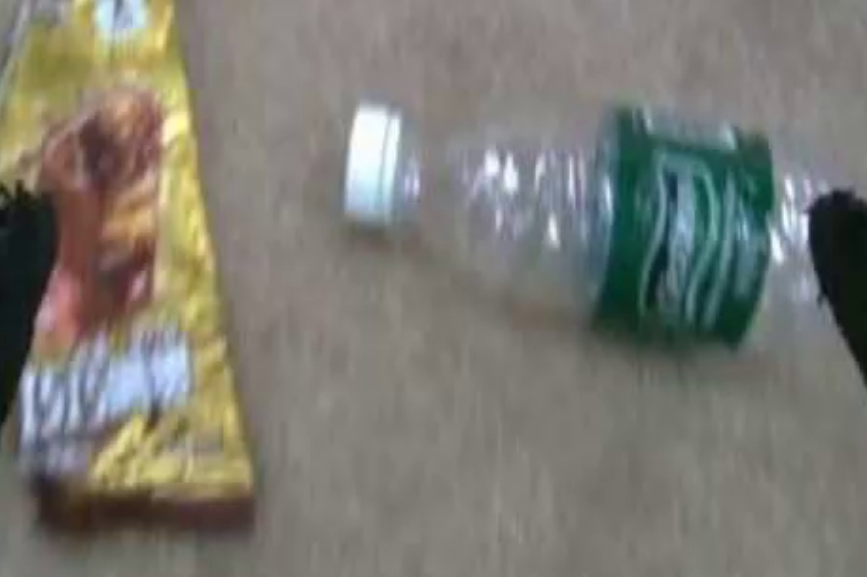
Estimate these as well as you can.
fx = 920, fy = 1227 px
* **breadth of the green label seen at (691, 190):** 5.1 cm
